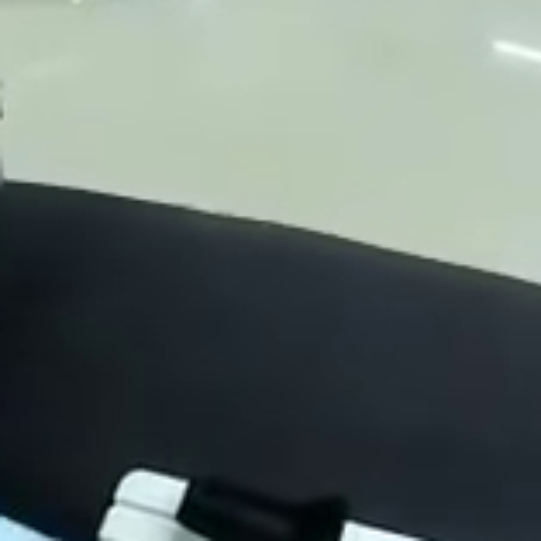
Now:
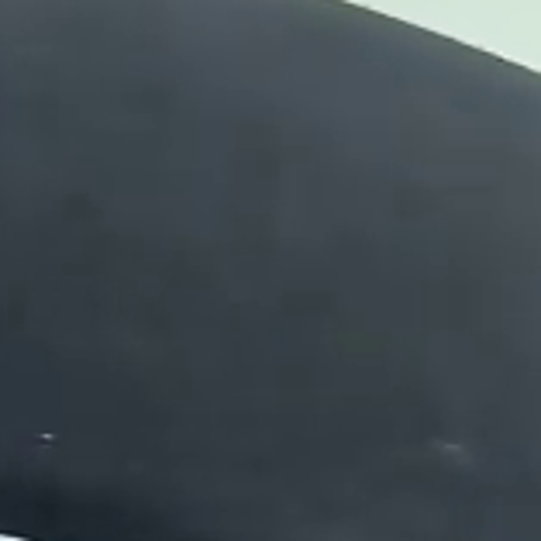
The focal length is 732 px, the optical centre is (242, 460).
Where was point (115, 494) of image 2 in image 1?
out of view
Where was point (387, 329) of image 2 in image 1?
out of view
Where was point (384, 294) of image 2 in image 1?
out of view
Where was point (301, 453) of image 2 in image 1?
out of view
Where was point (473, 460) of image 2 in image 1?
out of view
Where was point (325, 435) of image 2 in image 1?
out of view
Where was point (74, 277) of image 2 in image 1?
out of view
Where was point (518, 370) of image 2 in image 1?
out of view
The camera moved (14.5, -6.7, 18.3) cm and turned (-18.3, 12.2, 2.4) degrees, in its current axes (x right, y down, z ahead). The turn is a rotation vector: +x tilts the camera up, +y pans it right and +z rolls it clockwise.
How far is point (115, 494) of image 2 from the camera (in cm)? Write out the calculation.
In image 1: out of view, so can't triangulate
Depth ≈ 15.6 cm
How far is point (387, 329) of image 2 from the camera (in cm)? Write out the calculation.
In image 1: out of view, so can't triangulate
Depth ≈ 17.5 cm
